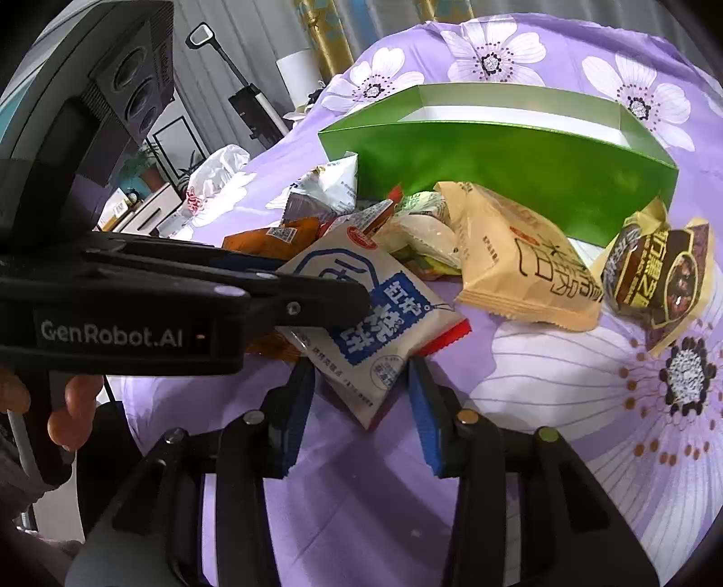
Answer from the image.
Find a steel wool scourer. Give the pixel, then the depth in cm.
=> I can't find the steel wool scourer in this picture.
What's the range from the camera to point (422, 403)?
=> 9.1 centimetres.
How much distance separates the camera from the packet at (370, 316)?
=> 12.0 centimetres.
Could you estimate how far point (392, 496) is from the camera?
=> 8.5 centimetres.
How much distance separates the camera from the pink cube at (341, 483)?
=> I don't see the pink cube anywhere in the frame.
